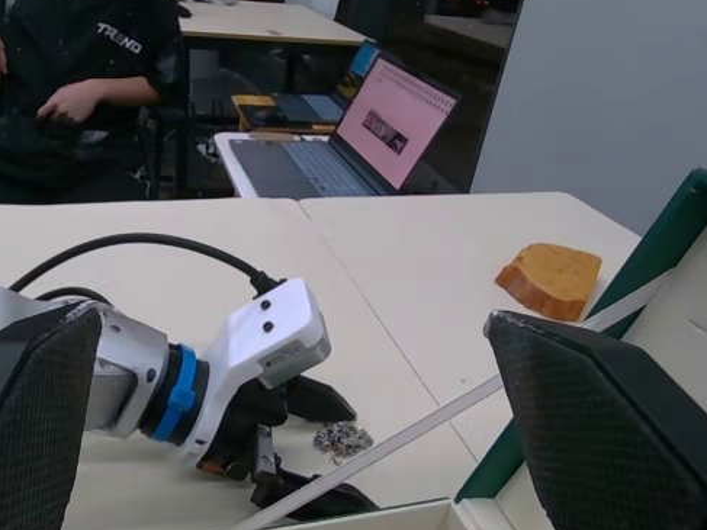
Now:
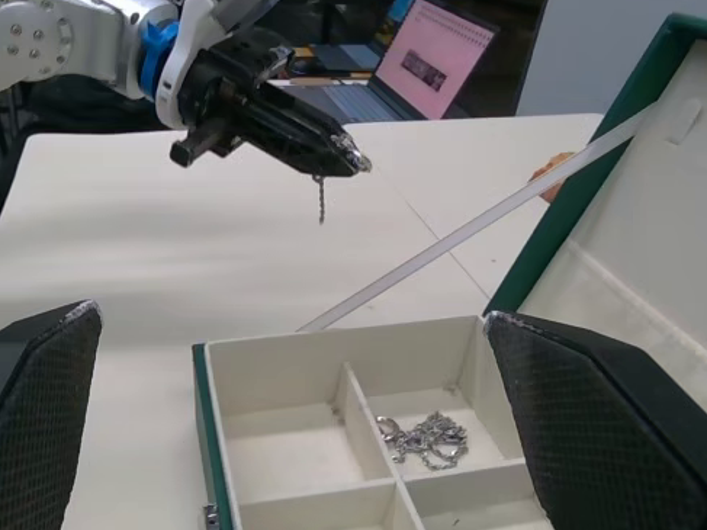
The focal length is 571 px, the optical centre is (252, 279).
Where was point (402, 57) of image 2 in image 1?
[364, 116]
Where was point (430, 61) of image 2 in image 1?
[391, 123]
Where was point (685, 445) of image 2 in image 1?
on the gripper
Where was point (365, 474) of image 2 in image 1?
out of view
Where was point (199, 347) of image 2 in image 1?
out of view
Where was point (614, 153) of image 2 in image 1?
[625, 321]
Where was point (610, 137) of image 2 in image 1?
[621, 306]
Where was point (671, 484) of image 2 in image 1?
on the gripper
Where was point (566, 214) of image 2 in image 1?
hidden
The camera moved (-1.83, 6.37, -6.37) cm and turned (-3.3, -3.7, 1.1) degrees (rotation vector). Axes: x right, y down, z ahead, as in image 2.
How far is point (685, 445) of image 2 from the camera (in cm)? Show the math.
Match in image 1: it moves with the camera, so can't triangulate
Estimated depth ≈ 6.1 cm
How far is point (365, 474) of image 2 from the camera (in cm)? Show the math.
Match in image 1: out of view, so can't triangulate
Estimated depth ≈ 29.1 cm
